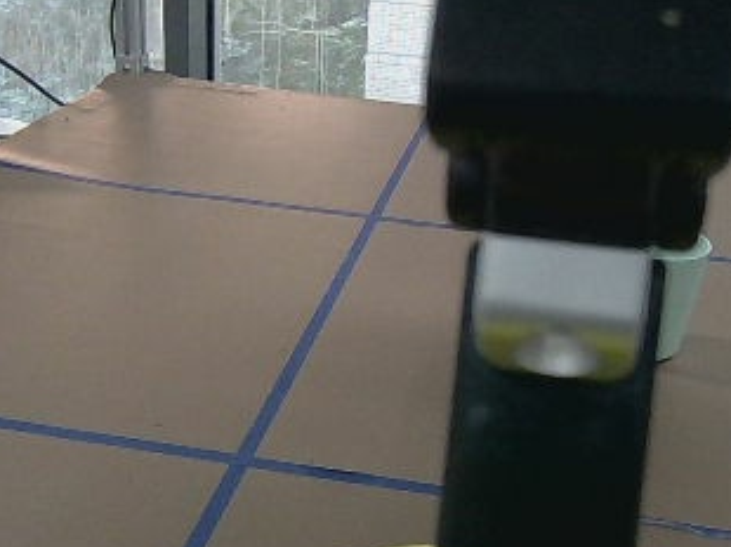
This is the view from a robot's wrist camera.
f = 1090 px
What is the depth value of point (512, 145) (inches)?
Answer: I'd estimate 4.3 inches.
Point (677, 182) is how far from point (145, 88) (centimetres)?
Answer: About 125.9 centimetres apart.
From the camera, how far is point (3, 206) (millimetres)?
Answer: I'd say 948 millimetres.
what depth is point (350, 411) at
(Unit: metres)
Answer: 0.677 metres from the camera.
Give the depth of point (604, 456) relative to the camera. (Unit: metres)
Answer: 0.128 metres, roughly.
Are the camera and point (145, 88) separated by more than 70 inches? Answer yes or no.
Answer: no
